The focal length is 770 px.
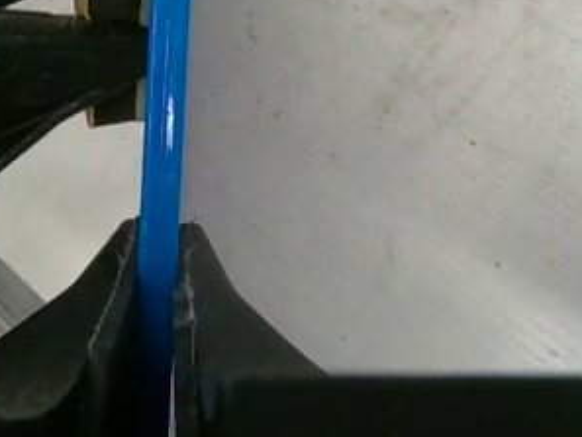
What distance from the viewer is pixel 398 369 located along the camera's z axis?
283 millimetres

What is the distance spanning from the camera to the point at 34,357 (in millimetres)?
81

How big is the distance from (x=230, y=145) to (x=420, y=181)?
7.7 centimetres

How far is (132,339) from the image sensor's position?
0.289 ft

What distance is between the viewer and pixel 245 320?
0.096 metres

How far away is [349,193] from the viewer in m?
0.286

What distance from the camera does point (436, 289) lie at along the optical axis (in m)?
0.275

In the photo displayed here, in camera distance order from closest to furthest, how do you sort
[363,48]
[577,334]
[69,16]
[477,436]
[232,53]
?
[477,436]
[69,16]
[577,334]
[363,48]
[232,53]

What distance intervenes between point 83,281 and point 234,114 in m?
0.202

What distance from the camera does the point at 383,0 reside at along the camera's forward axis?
10.83 inches

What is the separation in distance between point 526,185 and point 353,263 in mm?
66

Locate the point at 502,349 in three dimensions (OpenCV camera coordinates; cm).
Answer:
(6.9, 4.3, 26.8)

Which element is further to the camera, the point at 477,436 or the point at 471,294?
the point at 471,294

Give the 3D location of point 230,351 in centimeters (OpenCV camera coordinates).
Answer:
(-0.7, 1.4, 8.5)

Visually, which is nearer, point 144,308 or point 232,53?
point 144,308

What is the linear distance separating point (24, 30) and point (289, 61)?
0.512 feet

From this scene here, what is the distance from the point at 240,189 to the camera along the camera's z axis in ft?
0.999

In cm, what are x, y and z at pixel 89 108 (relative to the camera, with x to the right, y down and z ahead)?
(-4.7, -2.6, 17.4)

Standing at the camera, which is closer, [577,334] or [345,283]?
[577,334]

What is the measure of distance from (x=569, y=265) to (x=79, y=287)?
0.630 feet

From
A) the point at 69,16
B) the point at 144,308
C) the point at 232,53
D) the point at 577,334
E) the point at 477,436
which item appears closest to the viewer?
the point at 477,436

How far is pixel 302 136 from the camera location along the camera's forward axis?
0.292 meters

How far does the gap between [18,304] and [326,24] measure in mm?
198
